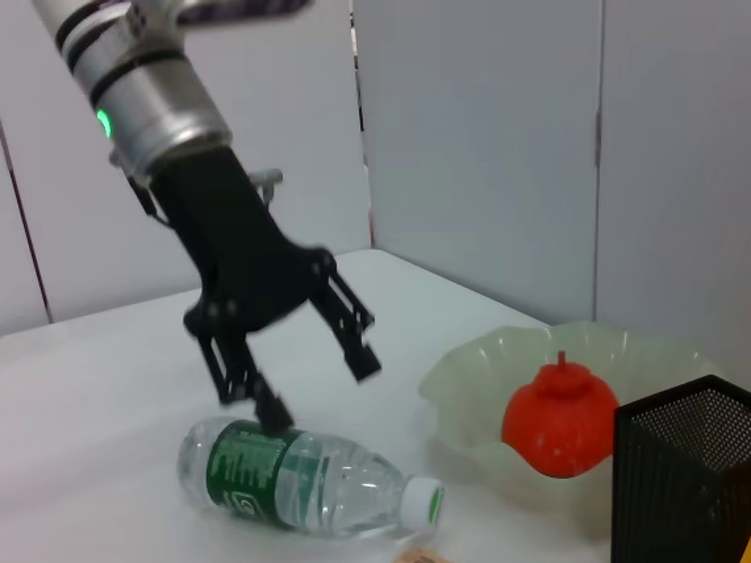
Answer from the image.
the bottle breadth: 0.06 metres
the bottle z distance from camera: 0.49 metres
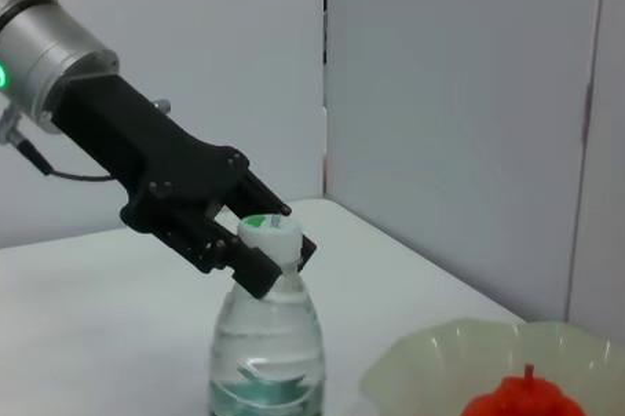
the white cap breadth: 0.03 metres
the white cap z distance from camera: 0.44 metres
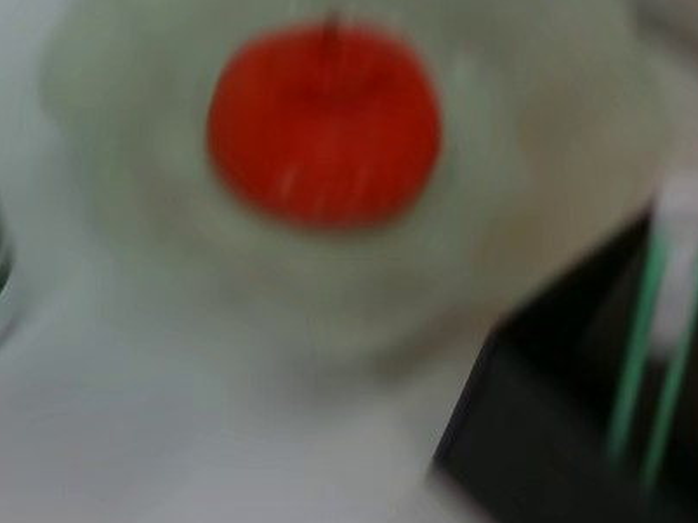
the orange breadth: 0.08 metres
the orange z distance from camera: 0.36 metres
